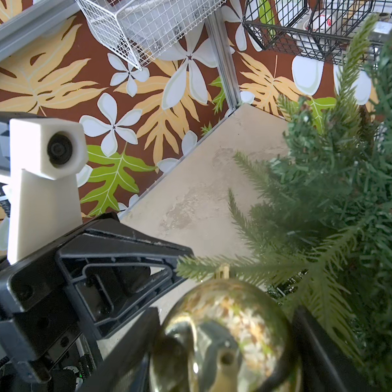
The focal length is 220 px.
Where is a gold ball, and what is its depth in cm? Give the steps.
Location: (226, 332)
Endpoints: (162, 329), (289, 329)
Size in pixels = 289 - 162 = 127 px
Physical size ≈ 4.2 cm
Depth = focal length * physical size / size in pixels = 220 * 4.2 / 127 = 7.3 cm
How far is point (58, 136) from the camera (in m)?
0.13
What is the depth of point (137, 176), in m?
0.68
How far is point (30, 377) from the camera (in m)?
0.12
